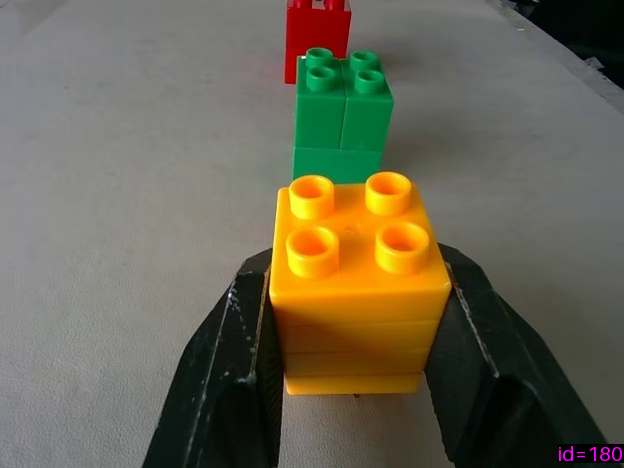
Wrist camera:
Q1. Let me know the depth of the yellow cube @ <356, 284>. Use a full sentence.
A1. The estimated depth of the yellow cube @ <356, 284> from the camera is 68 mm.

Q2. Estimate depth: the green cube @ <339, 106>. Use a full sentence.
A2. From the lens, the green cube @ <339, 106> is about 123 mm away.

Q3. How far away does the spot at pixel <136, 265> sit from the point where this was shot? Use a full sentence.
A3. The distance between the lens and the spot at pixel <136, 265> is 113 mm.

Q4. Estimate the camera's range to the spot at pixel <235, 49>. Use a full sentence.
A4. The range from the camera to the spot at pixel <235, 49> is 223 mm.

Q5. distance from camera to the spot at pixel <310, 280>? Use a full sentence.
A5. The distance between the lens and the spot at pixel <310, 280> is 69 mm.

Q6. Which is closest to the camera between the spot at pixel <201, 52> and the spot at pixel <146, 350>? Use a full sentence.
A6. Weighing the spot at pixel <201, 52> against the spot at pixel <146, 350> for camera distance, the nearer is the spot at pixel <146, 350>.

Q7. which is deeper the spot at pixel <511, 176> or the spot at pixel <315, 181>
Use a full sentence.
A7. Of the two, the spot at pixel <511, 176> and the spot at pixel <315, 181>, the farther is the spot at pixel <511, 176>.

